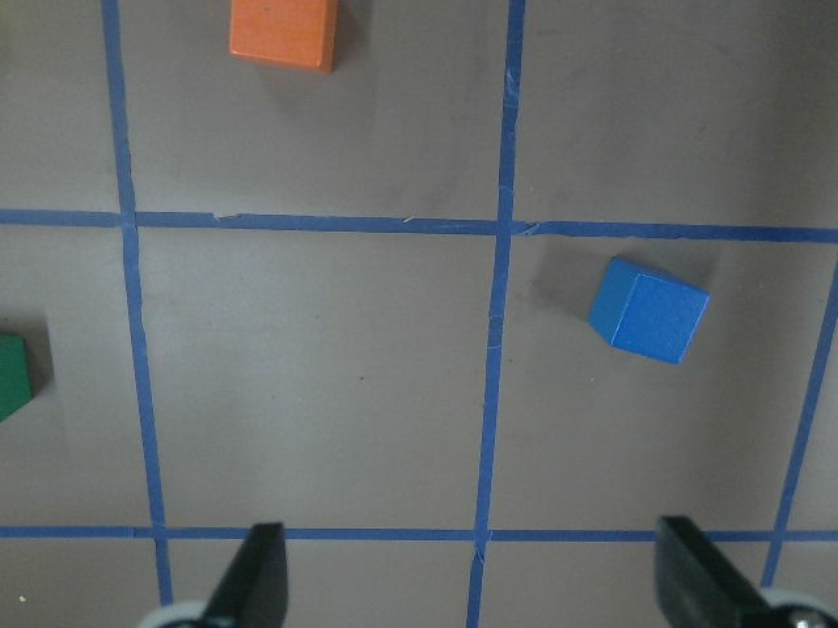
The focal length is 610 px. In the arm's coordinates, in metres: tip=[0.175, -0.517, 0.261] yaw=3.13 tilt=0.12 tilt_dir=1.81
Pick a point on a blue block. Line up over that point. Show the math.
Blue block: pixel (647, 313)
Going straight down, the gripper lands at: (428, 312)
Offset right in the image ≈ 0.132 m
Offset up in the image ≈ 0.008 m
Image right, in the arm's axes = (cos(yaw), sin(yaw)) = (cos(3.13), sin(3.13)) = (-1.000, 0.012)
Image up, in the arm's axes = (-sin(yaw), cos(yaw)) = (-0.012, -1.000)
Move = offset right × image right + offset up × image up = 0.132 × (-1.000, 0.012) + 0.008 × (-0.012, -1.000) = (-0.132, -0.006) m
Goal = tip + move = (0.175, -0.517) + (-0.132, -0.006) = (0.043, -0.523) m
Distance to move = √((-0.132)² + (-0.006)²) = 0.132 m
Already lined up (within 0.02 m)? 0.132 ≥ 0.02, so no
